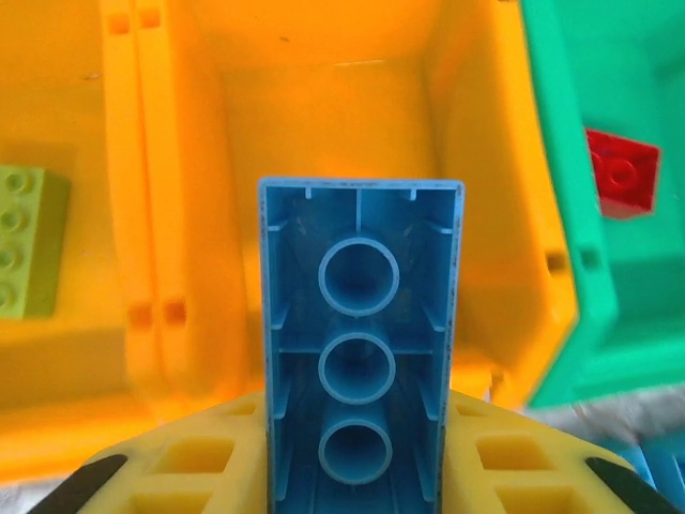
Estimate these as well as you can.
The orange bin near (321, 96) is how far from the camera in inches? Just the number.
8.0
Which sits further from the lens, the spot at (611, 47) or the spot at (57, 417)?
spot at (611, 47)
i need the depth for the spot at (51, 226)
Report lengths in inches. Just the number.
7.2
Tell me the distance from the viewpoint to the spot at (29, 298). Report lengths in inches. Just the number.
6.8
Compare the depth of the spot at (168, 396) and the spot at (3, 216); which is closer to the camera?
spot at (168, 396)
